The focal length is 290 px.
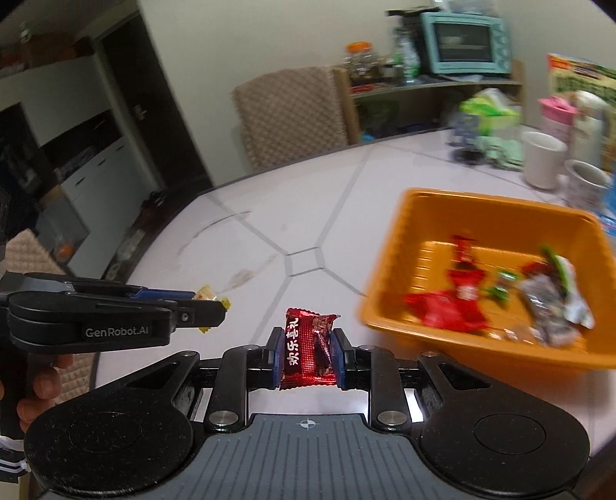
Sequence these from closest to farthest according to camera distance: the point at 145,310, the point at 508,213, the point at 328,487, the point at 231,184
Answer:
the point at 328,487, the point at 145,310, the point at 508,213, the point at 231,184

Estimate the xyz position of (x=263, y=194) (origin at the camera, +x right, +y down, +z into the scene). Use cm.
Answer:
(-9.2, -14.9, 58.8)

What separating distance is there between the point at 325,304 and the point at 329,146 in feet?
3.41

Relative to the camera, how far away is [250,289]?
389mm

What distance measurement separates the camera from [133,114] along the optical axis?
7.901 ft

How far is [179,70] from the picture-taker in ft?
3.56

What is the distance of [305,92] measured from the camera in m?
1.06

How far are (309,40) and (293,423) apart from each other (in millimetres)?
1485

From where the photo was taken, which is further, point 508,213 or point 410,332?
point 508,213

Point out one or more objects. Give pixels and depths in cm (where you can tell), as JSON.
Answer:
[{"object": "yellow snack", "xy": [204, 294]}, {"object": "red wrapped candy", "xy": [306, 346], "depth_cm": 13.8}, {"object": "basket", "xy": [389, 269], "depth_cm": 26.5}]

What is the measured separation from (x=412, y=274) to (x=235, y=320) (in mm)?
224

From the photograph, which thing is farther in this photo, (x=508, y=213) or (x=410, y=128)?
(x=410, y=128)

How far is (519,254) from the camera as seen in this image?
0.30m

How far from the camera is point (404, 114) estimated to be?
1.32 m

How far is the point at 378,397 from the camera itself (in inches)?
2.61

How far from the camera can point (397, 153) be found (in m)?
0.58

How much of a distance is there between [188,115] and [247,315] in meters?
1.34

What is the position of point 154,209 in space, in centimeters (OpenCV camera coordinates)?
(-157.3, -57.4, 262.5)
